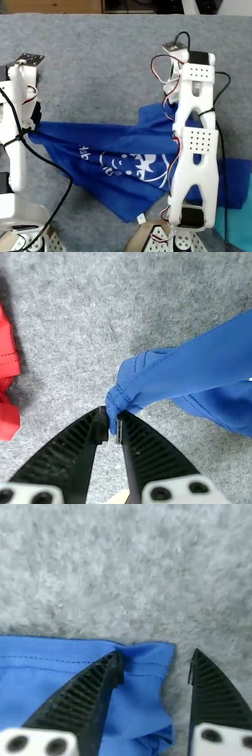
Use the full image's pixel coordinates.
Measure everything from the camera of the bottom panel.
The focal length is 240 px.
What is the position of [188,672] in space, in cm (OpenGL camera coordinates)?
(3.4, -2.3, -12.8)

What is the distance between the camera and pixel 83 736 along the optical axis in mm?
80

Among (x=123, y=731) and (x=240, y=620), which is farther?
(x=123, y=731)

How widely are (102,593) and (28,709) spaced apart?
77mm

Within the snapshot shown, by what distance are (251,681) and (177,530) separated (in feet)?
0.290

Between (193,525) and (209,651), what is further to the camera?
(209,651)

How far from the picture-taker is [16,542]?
0.104 meters

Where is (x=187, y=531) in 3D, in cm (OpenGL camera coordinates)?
(2.5, 4.0, -9.5)

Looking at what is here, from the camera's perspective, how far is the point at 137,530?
9.7 centimetres

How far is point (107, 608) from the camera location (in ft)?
0.375

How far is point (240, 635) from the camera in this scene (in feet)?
0.375

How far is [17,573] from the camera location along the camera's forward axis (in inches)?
4.36

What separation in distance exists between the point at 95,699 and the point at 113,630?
3.7 centimetres

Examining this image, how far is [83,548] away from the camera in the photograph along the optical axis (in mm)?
102

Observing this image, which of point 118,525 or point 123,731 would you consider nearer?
point 118,525

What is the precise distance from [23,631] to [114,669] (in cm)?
5.0

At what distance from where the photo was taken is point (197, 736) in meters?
0.075

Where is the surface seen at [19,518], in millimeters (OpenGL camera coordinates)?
(-43, 45, -99)

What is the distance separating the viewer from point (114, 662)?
0.115m

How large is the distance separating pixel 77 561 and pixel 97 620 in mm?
29

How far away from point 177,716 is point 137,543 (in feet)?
0.337
